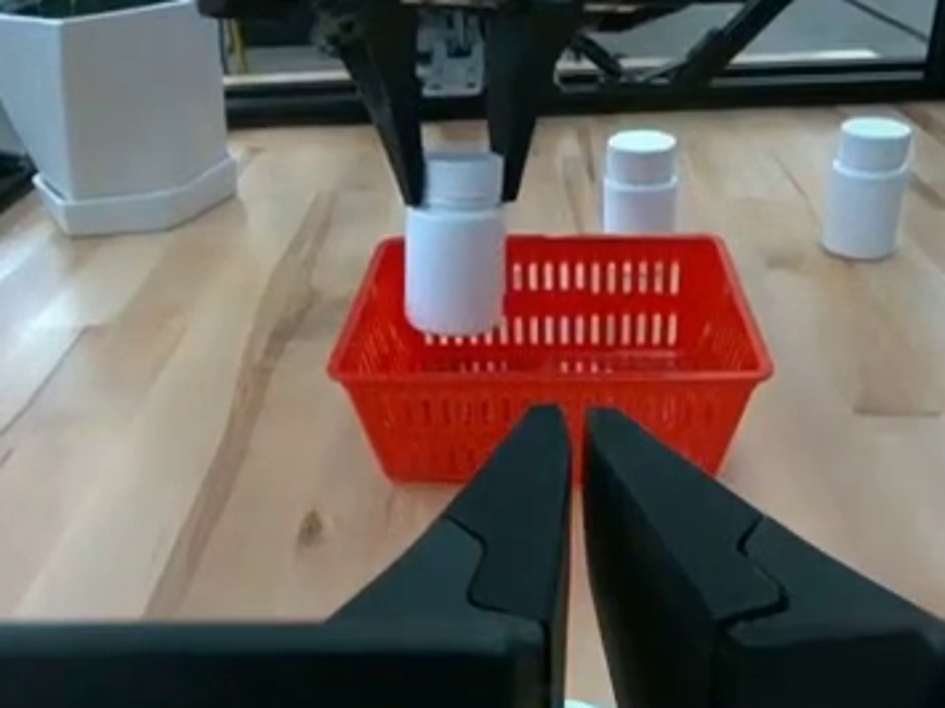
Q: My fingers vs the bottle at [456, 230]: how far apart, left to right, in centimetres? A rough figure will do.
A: left by 3 centimetres
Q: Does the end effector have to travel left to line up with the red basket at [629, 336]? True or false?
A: false
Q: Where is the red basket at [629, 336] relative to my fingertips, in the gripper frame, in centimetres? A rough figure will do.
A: right by 5 centimetres; down by 10 centimetres; forward by 28 centimetres
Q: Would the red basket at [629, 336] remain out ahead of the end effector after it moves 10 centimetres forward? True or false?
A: true
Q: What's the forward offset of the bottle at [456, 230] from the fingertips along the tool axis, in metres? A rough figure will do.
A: approx. 0.22 metres
